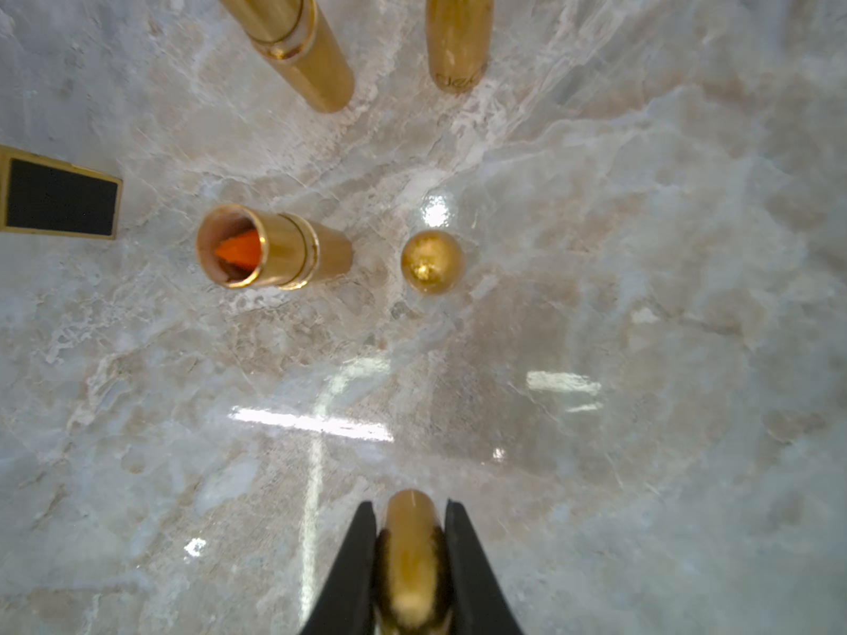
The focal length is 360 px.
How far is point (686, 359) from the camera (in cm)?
12.2
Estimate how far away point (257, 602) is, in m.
0.155
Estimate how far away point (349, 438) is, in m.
0.140
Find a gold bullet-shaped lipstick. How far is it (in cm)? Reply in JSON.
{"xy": [450, 62], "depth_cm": 10.7}
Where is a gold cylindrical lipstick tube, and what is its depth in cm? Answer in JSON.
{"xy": [305, 252], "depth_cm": 9.2}
